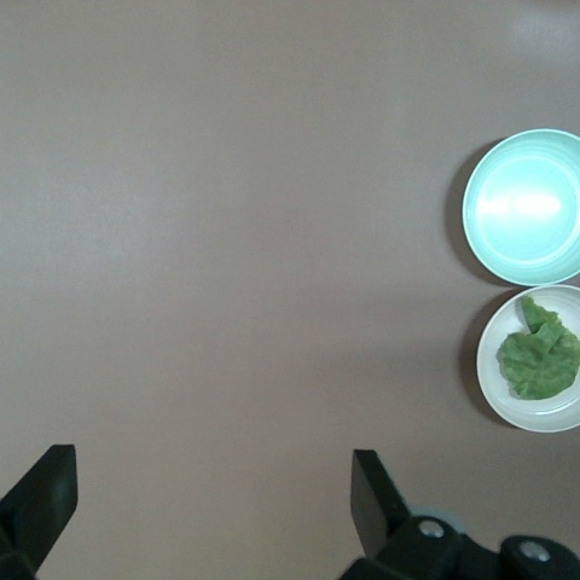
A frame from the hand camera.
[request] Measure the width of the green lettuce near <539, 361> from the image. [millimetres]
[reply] I'd say 105 mm.
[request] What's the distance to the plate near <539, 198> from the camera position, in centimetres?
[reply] Depth: 61.0 cm.
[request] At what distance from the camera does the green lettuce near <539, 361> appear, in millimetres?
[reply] 625 mm or so.
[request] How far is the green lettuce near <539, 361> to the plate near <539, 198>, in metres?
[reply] Just about 0.217 m.
